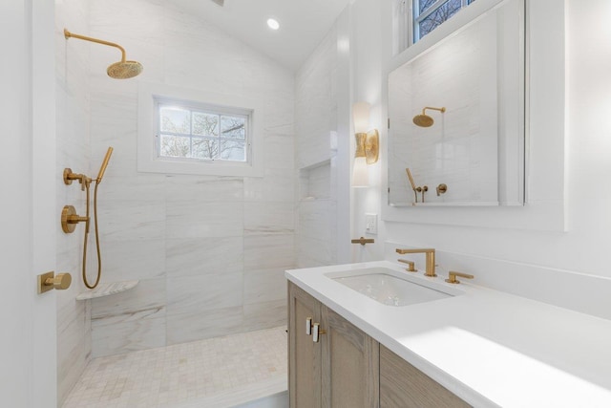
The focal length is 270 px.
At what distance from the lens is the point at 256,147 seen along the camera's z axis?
8.11 ft

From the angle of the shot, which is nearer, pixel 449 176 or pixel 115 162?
pixel 449 176

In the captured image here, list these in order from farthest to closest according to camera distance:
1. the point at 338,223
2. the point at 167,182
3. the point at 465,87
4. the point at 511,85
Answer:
the point at 167,182 → the point at 338,223 → the point at 465,87 → the point at 511,85

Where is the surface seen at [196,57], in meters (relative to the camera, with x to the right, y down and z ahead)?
(-0.92, -1.23, 2.29)

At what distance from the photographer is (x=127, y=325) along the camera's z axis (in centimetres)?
206

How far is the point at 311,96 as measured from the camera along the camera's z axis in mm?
2293

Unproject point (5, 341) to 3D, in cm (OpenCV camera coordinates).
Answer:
(-67, 31, 61)

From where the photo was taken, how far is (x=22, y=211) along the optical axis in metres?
0.67

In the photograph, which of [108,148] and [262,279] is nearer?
[108,148]

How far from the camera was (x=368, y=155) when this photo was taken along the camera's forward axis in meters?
1.53

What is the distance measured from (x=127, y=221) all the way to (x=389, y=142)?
6.44 ft

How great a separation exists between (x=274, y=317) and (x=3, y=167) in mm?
2248

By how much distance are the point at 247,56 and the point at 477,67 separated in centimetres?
205

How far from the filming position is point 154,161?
2164 mm

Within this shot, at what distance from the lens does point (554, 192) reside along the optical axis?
78 cm

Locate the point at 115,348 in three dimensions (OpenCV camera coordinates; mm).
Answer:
(-1415, 1071, 2020)

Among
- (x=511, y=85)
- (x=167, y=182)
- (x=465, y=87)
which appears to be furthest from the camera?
(x=167, y=182)

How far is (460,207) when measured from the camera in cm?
106

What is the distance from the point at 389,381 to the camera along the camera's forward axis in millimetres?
620

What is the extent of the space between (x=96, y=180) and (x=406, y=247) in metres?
2.03

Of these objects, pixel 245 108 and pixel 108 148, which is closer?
pixel 108 148

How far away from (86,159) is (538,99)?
2505mm

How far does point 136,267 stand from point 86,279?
1.01 ft
